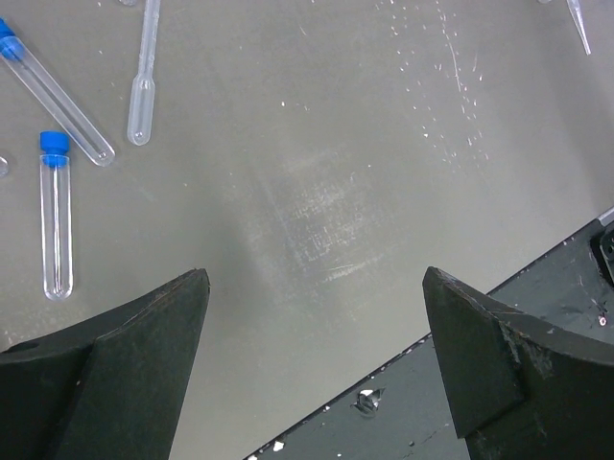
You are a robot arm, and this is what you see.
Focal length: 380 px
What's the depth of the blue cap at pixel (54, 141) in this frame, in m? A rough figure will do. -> Looking through the camera, the blue cap at pixel (54, 141) is about 0.19 m away.
